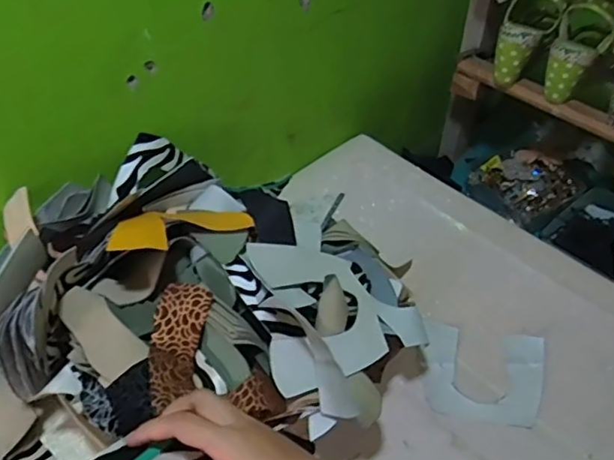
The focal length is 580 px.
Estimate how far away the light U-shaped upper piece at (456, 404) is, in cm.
68.9
